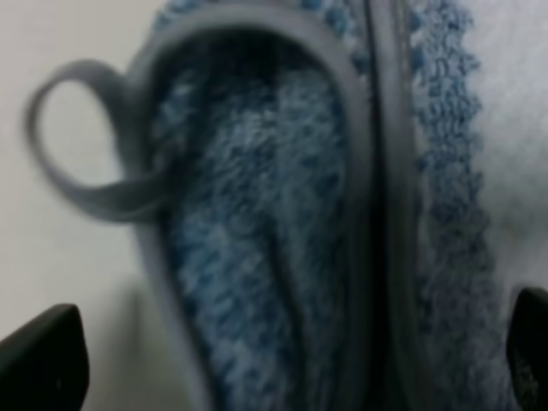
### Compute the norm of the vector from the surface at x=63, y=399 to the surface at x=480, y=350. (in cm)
It comes to 7.3 cm.

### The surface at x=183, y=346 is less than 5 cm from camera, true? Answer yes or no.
no

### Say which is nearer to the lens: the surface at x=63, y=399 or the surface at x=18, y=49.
The surface at x=63, y=399.

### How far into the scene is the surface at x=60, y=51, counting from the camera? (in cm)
The depth is 14.0 cm.

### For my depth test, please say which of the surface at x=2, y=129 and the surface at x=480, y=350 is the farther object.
Looks like the surface at x=2, y=129.

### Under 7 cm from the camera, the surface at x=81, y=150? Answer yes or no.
no

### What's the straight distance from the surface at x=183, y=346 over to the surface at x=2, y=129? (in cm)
It comes to 7.8 cm.

